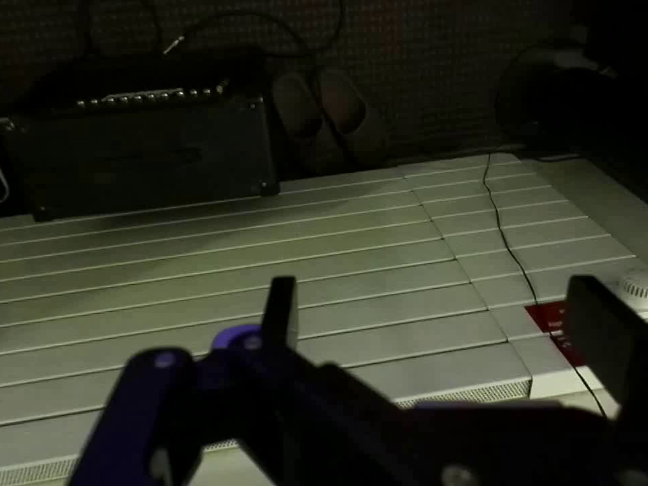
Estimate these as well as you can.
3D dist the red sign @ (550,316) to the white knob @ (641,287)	137 mm
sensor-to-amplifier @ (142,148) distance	940 mm
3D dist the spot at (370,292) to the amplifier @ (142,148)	503 mm
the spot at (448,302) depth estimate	805 mm
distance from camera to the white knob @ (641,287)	727 mm
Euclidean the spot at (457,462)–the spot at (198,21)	1263 mm
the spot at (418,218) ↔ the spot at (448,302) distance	297 mm
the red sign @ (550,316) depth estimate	752 mm
